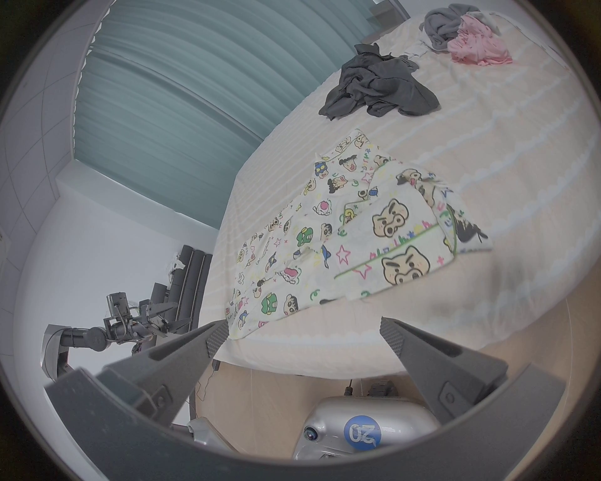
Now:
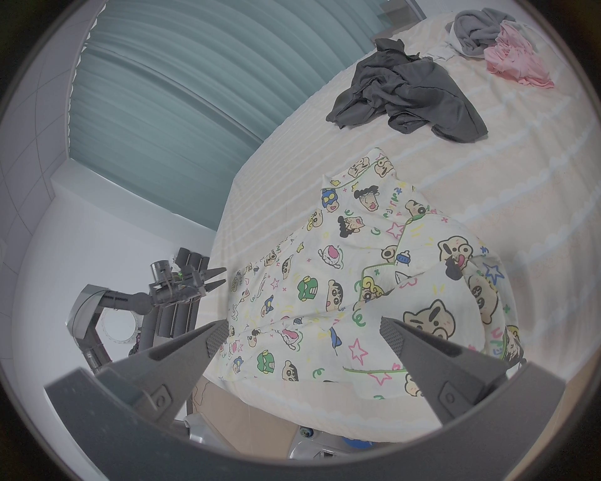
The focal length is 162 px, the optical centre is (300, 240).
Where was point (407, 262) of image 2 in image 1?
[375, 194]
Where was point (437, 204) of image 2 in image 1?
[398, 157]
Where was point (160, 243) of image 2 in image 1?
[163, 242]
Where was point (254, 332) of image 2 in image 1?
[259, 282]
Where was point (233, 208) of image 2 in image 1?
[237, 198]
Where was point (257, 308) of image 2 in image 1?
[261, 267]
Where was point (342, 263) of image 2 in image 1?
[331, 210]
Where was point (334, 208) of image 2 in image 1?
[324, 175]
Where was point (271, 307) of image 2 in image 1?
[274, 260]
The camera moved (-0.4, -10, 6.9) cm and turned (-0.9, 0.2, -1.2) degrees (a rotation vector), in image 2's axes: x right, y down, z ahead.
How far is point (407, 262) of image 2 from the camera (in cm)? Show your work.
Same point in image 1: (375, 194)
Lens distortion: too large to triangulate
Depth ~ 17.0 cm
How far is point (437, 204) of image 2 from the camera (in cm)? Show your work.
Same point in image 1: (398, 157)
Lens distortion: too large to triangulate
Depth ~ 17.7 cm
